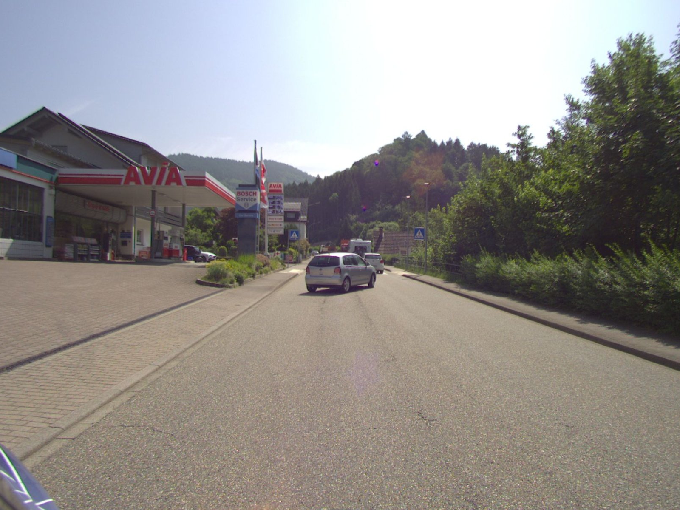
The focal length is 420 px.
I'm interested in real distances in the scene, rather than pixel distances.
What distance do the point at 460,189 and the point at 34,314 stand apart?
22411 mm

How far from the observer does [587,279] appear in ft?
34.0

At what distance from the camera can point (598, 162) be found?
12.4 m

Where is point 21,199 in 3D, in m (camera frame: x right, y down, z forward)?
(-16.76, -2.85, 22.57)

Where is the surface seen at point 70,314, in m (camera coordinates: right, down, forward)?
(-4.94, 1.07, 7.85)

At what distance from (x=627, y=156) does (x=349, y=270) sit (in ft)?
29.7

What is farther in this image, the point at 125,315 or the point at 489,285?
the point at 489,285

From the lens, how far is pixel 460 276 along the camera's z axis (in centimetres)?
2139

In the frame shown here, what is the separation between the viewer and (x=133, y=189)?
83.1ft

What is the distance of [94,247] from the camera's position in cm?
2653

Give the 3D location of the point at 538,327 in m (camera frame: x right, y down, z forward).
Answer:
(3.93, 1.39, 8.31)

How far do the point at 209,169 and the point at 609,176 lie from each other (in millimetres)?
19195

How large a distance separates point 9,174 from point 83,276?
10468 mm

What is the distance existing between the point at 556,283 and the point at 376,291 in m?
5.50

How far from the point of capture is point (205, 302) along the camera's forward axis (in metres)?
11.0

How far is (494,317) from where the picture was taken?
9.65 m

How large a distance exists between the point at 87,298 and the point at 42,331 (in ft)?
11.1

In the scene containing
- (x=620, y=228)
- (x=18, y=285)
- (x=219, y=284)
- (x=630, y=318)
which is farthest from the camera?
(x=219, y=284)

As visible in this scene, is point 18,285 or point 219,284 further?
point 219,284

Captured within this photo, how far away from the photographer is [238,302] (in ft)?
38.0

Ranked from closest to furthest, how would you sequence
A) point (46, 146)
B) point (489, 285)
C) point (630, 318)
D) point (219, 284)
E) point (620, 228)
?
1. point (630, 318)
2. point (620, 228)
3. point (219, 284)
4. point (489, 285)
5. point (46, 146)

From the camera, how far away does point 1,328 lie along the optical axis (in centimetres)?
642

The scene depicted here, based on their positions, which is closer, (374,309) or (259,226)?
(374,309)
